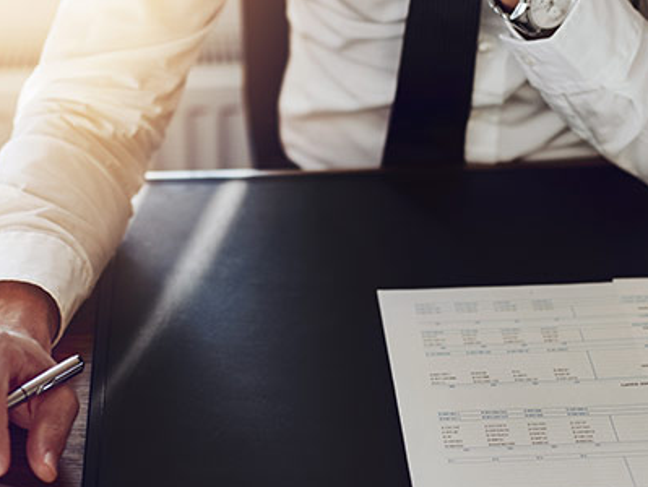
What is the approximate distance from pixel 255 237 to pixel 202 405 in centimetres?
25

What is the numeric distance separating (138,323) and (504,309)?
0.28m

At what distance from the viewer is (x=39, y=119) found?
119cm

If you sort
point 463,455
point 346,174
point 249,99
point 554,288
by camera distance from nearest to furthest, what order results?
point 463,455 < point 554,288 < point 346,174 < point 249,99

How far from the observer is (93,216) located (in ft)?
3.64

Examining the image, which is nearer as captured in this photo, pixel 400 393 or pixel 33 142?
pixel 400 393

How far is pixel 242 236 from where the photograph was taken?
116 cm

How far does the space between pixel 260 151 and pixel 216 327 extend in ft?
1.95

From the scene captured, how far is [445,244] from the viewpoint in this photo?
1142mm

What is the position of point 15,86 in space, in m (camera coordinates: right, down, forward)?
(-0.44, -0.23, 1.90)

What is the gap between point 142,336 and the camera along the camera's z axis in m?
1.02

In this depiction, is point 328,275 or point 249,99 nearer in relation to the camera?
point 328,275

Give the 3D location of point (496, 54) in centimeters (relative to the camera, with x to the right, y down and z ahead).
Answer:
(17, -19, 133)

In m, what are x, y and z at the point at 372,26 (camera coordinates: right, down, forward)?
(0.05, -0.22, 1.38)

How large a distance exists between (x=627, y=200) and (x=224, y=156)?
92 cm

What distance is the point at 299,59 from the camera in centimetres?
148

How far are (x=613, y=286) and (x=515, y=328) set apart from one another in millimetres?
108

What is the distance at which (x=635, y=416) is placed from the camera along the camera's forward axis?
93 centimetres

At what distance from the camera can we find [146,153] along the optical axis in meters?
1.26

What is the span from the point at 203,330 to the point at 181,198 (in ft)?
0.79

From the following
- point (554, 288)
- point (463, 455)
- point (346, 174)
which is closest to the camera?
point (463, 455)

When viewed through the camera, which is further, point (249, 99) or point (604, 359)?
point (249, 99)

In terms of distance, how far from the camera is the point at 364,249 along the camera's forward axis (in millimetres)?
1136
